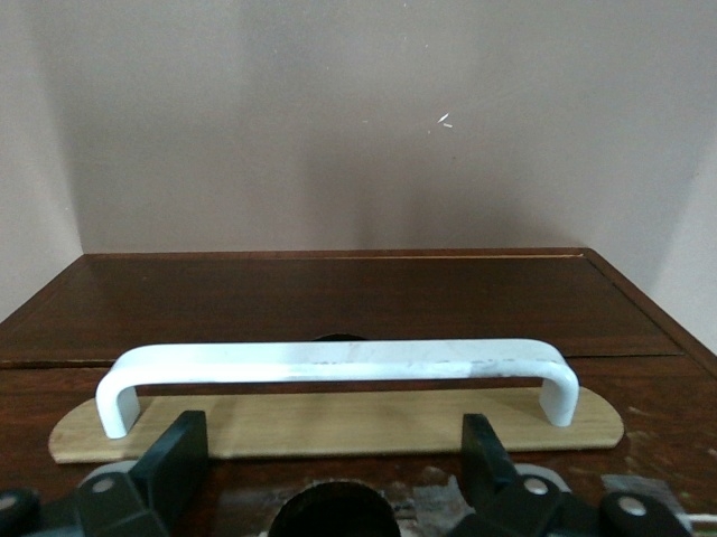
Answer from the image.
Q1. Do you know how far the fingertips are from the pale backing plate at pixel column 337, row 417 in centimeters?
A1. 0.7 centimetres

